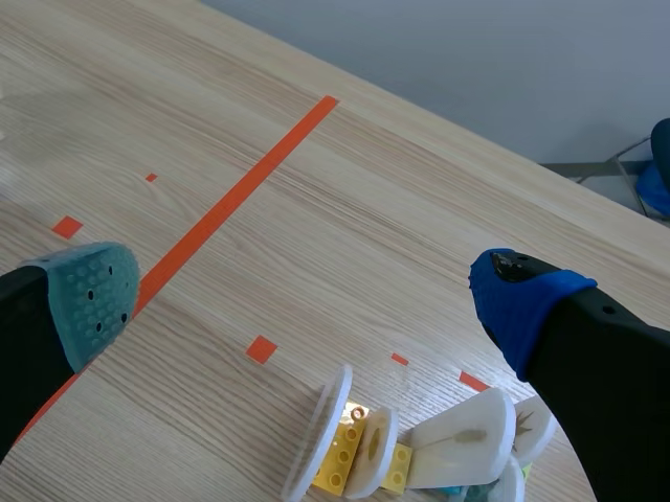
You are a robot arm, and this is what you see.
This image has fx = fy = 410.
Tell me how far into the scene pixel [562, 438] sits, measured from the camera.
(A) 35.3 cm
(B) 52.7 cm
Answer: A
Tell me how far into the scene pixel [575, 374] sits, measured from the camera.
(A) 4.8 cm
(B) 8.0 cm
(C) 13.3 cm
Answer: B
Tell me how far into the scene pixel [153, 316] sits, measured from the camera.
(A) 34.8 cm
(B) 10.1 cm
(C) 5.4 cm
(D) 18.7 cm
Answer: A
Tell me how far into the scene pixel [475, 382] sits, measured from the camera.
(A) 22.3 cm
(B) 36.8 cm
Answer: B
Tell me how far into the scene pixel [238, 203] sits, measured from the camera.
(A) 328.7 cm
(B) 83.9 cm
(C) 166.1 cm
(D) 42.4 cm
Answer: D
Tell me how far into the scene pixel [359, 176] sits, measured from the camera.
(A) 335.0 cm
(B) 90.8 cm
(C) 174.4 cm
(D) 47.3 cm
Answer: D
